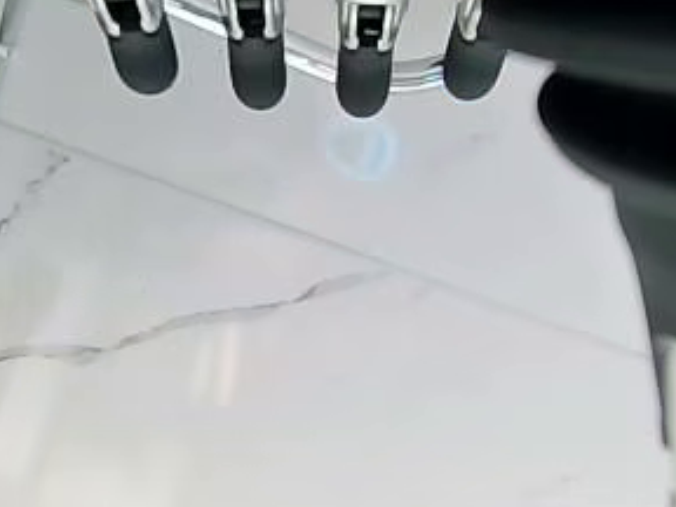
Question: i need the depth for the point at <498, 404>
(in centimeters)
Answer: 62.8 centimeters

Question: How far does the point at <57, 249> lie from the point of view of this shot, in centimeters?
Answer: 56.2 centimeters

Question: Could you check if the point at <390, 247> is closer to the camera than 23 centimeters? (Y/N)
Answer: N

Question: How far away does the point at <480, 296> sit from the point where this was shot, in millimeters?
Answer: 590 millimeters

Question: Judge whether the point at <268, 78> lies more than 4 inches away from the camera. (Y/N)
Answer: Y

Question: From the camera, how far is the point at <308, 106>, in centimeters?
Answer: 53.6 centimeters

